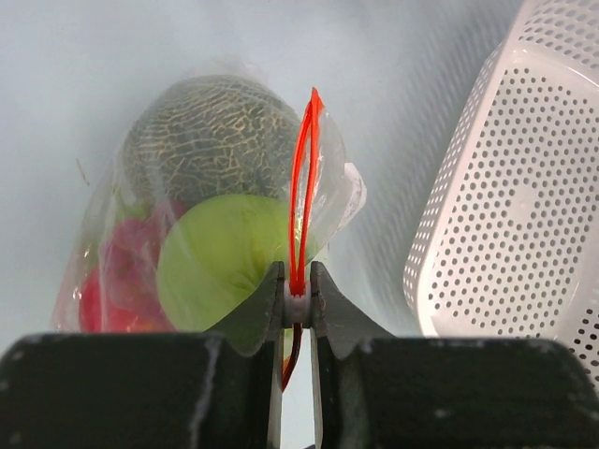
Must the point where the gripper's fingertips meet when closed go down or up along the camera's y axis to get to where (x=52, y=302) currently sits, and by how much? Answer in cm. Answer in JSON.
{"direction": "down", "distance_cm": 5.2}

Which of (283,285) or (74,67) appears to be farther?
(74,67)

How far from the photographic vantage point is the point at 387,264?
0.357 meters

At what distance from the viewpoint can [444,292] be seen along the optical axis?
0.359m

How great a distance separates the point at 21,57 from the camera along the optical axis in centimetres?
31.4

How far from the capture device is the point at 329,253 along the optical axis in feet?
1.147

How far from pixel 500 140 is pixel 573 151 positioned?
0.085 meters

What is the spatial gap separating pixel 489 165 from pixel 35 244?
1.441 feet

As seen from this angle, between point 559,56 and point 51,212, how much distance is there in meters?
0.518

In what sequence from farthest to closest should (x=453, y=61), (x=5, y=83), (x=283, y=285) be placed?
(x=453, y=61)
(x=5, y=83)
(x=283, y=285)

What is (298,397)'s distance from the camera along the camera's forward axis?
1.125 feet

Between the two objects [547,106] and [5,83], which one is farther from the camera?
[547,106]

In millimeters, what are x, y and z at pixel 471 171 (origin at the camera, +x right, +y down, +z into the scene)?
(169, -52, 364)

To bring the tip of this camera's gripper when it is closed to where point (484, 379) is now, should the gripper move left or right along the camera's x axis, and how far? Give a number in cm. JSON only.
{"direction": "right", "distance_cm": 1.8}

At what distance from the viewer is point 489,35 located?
376 mm

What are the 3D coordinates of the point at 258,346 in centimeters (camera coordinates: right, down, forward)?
(-0.8, 2.3, 6.7)

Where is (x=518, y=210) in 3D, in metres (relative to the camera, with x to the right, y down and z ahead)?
(0.223, -0.013, 0.372)

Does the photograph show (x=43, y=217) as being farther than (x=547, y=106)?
No

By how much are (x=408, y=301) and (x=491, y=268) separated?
0.370 feet

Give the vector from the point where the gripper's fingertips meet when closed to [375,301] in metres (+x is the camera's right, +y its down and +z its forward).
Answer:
(0.073, 0.059, 0.205)

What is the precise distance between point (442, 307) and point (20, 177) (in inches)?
16.02

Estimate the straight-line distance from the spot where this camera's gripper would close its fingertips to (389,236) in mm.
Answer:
226

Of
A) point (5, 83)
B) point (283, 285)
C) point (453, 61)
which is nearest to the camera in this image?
point (283, 285)

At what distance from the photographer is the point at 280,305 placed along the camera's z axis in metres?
0.106

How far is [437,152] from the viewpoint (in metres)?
0.367

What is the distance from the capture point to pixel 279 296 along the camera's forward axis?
110mm

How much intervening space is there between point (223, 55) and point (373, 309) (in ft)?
0.922
